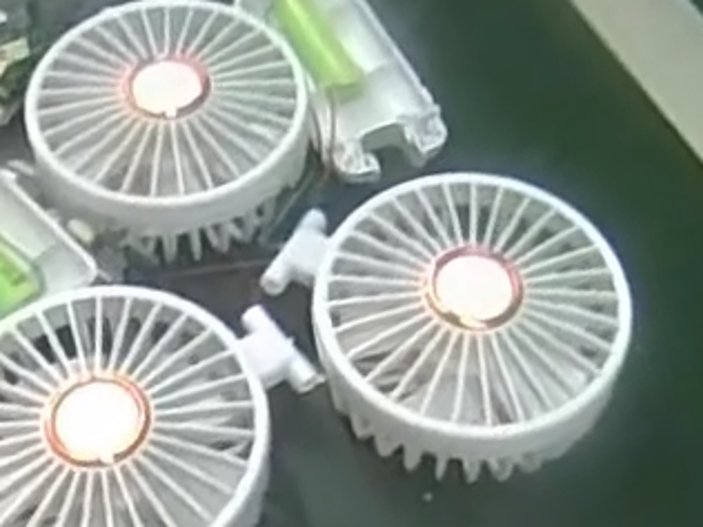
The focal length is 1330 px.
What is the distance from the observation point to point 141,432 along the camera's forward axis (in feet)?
1.124

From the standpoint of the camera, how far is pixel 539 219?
1.291 ft

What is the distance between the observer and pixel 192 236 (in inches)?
16.49

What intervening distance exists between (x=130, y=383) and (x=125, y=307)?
0.028 meters

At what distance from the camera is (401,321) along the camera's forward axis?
0.371m

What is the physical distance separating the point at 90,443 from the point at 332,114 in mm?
154

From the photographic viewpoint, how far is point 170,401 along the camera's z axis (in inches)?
13.73

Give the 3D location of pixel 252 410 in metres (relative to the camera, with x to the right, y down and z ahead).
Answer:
(-0.026, 0.038, 0.352)

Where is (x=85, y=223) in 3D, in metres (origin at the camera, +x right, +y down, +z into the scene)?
(-0.081, -0.012, 0.406)

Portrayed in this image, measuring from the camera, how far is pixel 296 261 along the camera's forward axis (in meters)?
0.400

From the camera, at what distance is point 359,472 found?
38.9 cm

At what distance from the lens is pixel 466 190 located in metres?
0.404

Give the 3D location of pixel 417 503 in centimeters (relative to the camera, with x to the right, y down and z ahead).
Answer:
(1.9, 6.8, 38.4)

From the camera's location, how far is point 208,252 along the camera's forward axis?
1.393 ft

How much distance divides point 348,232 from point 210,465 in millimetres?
82
